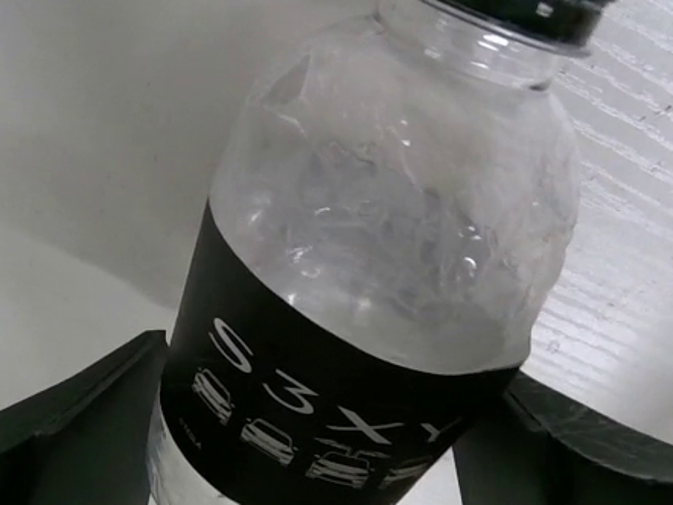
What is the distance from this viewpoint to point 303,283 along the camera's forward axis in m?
0.084

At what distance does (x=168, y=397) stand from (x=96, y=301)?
58 mm

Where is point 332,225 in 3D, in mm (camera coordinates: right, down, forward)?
(-1, -4, 83)

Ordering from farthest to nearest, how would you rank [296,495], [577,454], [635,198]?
[635,198] → [296,495] → [577,454]

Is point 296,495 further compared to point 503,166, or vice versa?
point 296,495

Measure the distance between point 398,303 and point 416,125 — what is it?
24mm

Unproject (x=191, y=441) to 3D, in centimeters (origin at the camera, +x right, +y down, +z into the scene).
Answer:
(-2.7, 3.6, 11.0)

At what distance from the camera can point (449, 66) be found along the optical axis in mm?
81

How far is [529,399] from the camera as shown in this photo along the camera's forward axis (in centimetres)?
9.7

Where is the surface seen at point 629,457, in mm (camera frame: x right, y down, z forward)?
(35, 25, 71)

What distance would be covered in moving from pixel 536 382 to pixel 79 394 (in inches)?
3.15

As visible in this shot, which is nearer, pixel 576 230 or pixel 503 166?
pixel 503 166

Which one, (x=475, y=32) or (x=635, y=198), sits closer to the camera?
(x=475, y=32)

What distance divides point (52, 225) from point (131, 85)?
0.046 metres

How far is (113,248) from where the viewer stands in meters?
0.152

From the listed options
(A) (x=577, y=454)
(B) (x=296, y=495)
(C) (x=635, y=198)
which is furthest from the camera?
(C) (x=635, y=198)

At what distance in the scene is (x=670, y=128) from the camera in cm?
12.0

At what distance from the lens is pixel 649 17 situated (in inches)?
4.37

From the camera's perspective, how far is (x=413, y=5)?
0.080 m

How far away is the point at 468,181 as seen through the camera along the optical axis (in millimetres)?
80

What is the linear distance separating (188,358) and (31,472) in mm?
34

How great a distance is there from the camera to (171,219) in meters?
0.146

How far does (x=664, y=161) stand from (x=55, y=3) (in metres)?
0.130
